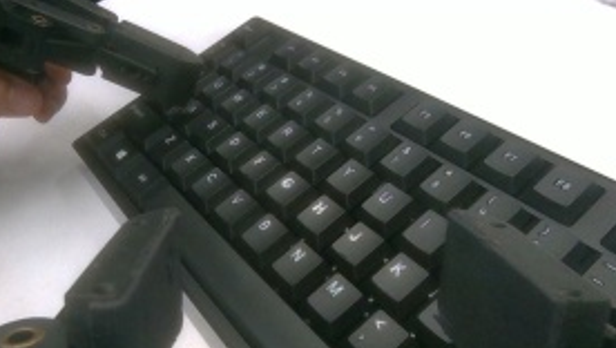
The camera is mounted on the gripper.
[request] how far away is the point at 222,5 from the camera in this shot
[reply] roughly 34.4 centimetres
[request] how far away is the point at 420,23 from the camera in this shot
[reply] roughly 28.3 centimetres
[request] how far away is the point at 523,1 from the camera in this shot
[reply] roughly 27.8 centimetres
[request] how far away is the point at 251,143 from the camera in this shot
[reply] roughly 20.9 centimetres
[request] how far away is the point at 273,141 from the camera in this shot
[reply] roughly 20.7 centimetres
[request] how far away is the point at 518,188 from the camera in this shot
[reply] roughly 16.9 centimetres
